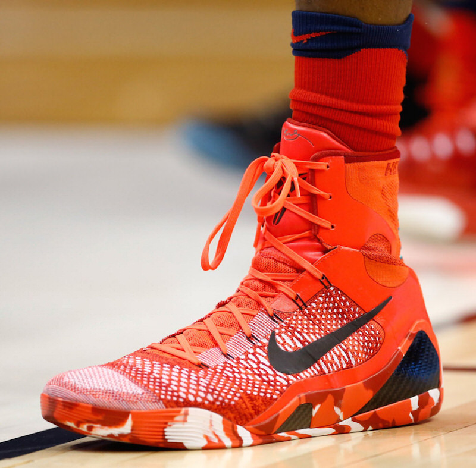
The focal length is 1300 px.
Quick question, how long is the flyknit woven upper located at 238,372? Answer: My estimate is 267 millimeters.
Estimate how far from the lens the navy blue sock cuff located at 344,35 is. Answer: 1060 millimeters, roughly.
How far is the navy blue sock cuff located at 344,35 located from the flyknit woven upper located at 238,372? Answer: 286 millimeters or so.
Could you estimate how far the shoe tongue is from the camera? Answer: It's 1080 millimeters away.
